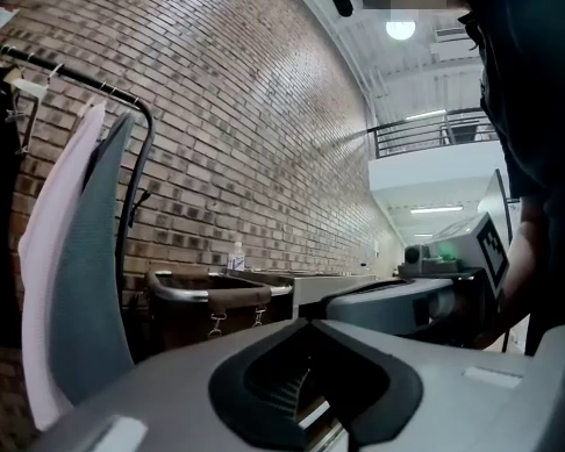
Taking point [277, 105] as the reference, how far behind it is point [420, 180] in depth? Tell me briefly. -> The distance from the camera to point [420, 180] exceeds that to point [277, 105] by 1071mm.
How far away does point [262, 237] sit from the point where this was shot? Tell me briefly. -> From the lens, point [262, 237] is about 1010mm away.
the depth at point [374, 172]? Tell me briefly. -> Point [374, 172] has a depth from the camera of 2798mm.
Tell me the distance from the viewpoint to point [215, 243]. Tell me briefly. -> The distance between the lens and point [215, 243] is 798mm.
